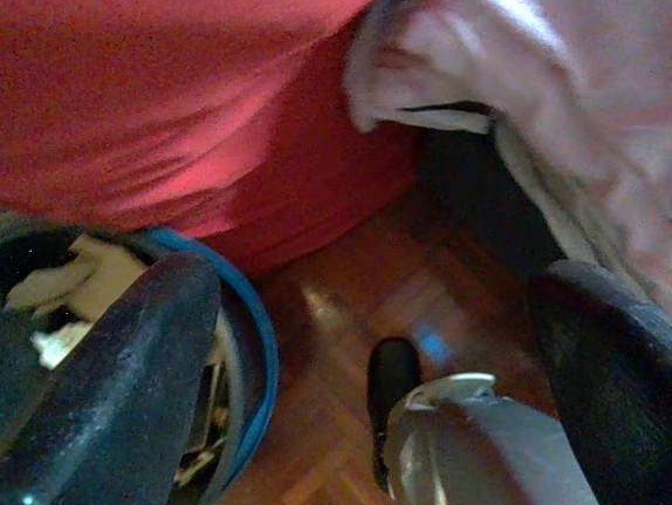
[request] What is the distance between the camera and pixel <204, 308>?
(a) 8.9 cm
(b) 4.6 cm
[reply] a
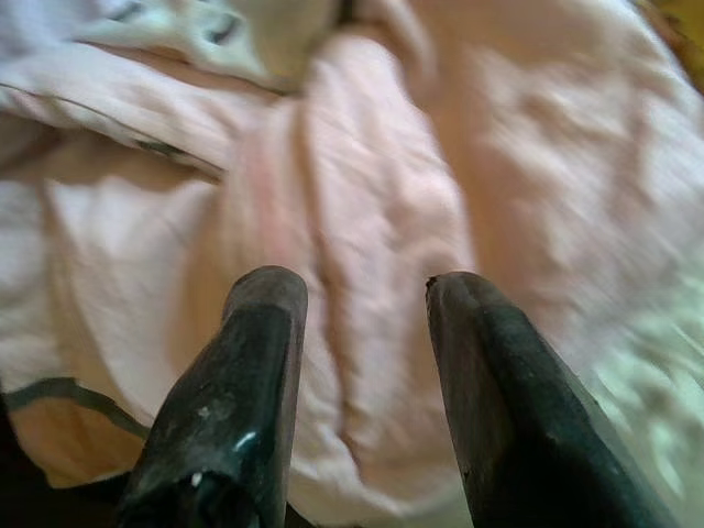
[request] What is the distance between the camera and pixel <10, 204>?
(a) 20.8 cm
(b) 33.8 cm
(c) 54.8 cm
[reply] a
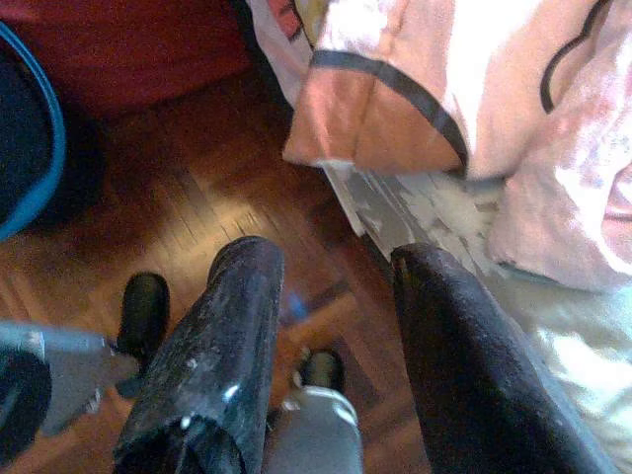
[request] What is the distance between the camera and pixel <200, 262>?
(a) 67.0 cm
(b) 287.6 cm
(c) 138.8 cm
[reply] a
